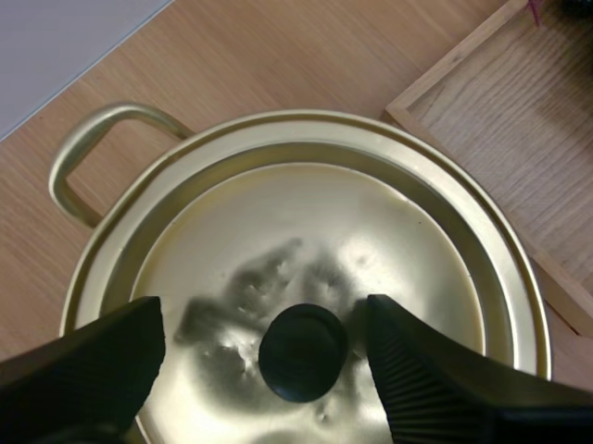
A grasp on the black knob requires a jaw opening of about 2.4 centimetres.
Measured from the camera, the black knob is 10.0 centimetres away.
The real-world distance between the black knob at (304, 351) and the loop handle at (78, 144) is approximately 10.1 centimetres.
